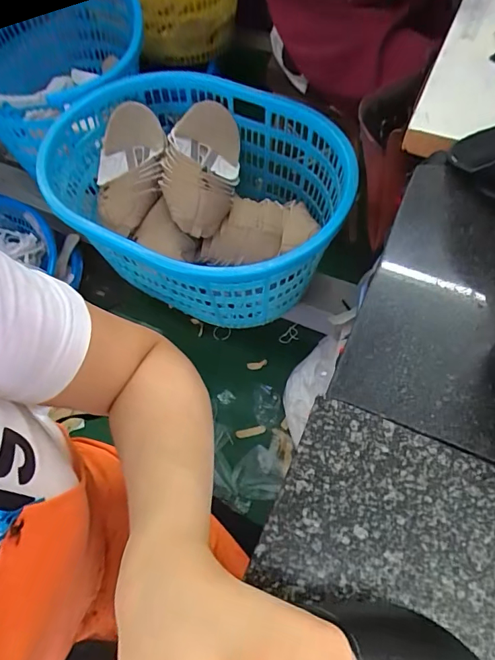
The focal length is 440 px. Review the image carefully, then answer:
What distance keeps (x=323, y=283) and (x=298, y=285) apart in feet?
0.60

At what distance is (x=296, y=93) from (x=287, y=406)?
2.613 ft

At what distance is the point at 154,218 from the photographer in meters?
0.97

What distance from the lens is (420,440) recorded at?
14.96 inches

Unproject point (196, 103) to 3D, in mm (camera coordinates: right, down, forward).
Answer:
(-123, -539, 1041)

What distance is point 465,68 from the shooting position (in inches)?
22.67

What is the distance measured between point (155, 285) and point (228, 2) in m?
1.12

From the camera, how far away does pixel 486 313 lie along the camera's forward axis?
436mm

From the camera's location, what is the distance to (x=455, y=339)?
427 mm

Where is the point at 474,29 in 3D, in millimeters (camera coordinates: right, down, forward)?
(326, -432, 629)

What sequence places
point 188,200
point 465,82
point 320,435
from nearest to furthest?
point 320,435 < point 465,82 < point 188,200

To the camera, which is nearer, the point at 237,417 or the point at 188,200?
the point at 188,200

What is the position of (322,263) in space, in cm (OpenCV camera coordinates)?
(18.8, -16.6, 109.6)

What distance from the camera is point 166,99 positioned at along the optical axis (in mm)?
1073

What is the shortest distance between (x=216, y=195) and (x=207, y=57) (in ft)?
2.80

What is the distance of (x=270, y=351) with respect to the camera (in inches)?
51.06

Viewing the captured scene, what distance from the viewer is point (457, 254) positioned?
18.24 inches

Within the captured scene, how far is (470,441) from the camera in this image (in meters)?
0.38

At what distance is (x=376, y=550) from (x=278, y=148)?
91.5 centimetres

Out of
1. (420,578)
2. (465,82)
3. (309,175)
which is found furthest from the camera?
(309,175)

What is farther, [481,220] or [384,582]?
[481,220]

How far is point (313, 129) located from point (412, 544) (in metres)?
0.85

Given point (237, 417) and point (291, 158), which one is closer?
point (291, 158)
